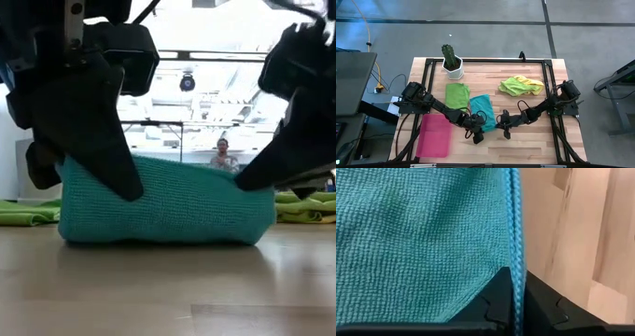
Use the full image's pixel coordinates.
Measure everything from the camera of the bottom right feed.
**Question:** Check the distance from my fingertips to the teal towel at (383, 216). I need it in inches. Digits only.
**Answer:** 2.8

